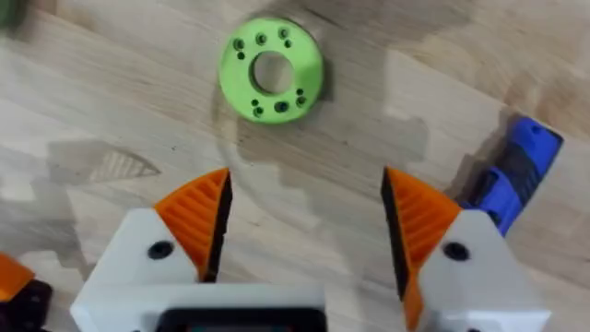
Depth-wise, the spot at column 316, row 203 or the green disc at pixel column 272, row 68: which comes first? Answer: The green disc at pixel column 272, row 68.
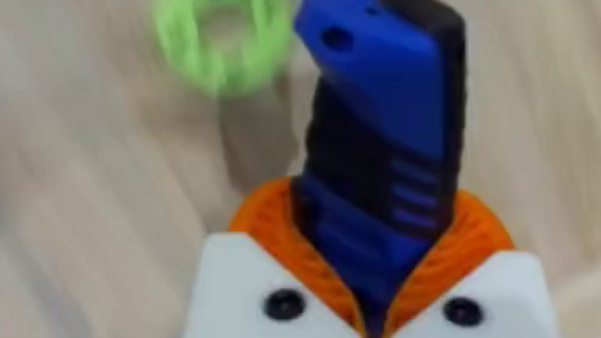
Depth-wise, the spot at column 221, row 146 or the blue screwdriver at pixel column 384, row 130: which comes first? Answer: The blue screwdriver at pixel column 384, row 130.
